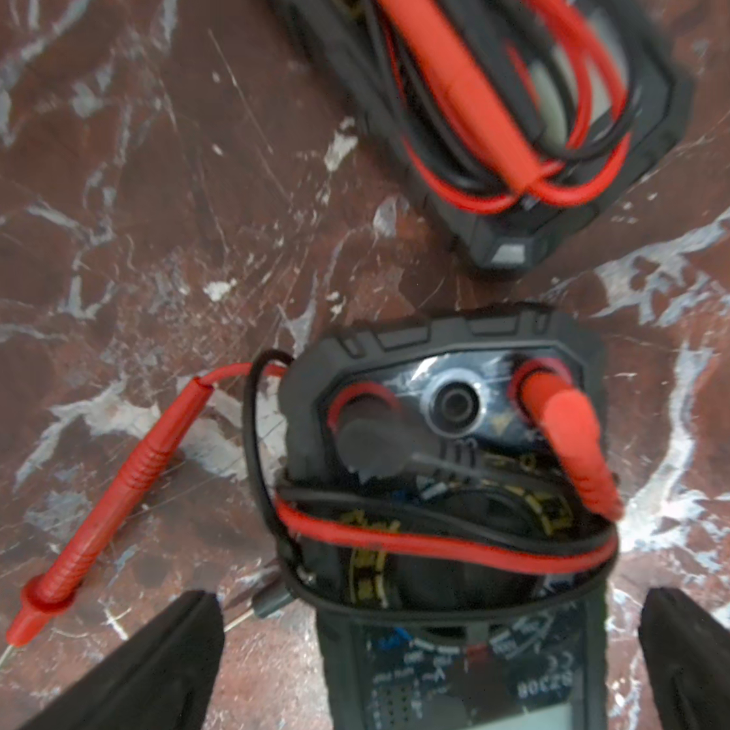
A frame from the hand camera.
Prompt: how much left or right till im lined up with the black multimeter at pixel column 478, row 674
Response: right: 11 mm

